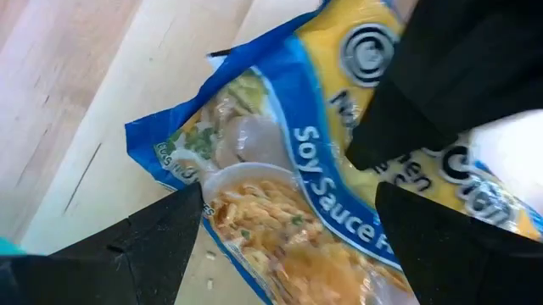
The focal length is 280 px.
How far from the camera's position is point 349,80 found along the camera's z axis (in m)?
0.110

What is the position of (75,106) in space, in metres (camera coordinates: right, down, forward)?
(-0.091, -0.021, 0.128)

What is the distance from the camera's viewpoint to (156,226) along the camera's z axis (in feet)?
0.233

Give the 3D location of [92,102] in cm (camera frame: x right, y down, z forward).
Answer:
(-8.4, -2.3, 12.9)

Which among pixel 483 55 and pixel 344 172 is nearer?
pixel 483 55

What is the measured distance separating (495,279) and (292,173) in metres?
0.072

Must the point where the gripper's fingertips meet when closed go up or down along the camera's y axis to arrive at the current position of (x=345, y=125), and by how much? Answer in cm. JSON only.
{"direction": "up", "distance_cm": 2.9}

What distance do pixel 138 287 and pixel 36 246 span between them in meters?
0.098

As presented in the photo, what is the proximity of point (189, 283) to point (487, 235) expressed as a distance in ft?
0.397

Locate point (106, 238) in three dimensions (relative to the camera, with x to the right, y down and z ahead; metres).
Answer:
(-0.038, 0.020, 0.063)

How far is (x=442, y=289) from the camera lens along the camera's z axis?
0.077 metres

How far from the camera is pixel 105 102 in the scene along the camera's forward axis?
130mm

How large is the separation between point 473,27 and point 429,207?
51 mm

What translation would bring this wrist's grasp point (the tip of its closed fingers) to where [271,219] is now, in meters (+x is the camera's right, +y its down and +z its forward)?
(-0.010, 0.010, 0.009)

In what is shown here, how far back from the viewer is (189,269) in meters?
0.133

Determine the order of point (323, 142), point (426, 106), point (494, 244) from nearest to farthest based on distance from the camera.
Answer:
point (494, 244), point (426, 106), point (323, 142)

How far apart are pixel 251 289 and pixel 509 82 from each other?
0.129 meters

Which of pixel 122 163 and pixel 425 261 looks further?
pixel 122 163

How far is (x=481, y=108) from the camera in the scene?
0.075 m

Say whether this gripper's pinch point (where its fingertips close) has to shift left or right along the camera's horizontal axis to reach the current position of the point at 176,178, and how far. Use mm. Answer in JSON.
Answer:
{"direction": "left", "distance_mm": 50}

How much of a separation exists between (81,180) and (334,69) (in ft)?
0.408

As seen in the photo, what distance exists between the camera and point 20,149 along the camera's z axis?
125 millimetres

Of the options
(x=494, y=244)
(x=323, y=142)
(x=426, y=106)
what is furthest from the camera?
(x=323, y=142)

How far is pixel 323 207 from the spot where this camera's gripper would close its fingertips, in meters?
0.016

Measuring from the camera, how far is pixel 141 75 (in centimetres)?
13.2

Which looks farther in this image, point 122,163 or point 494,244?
point 122,163

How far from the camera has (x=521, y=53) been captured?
6.6cm
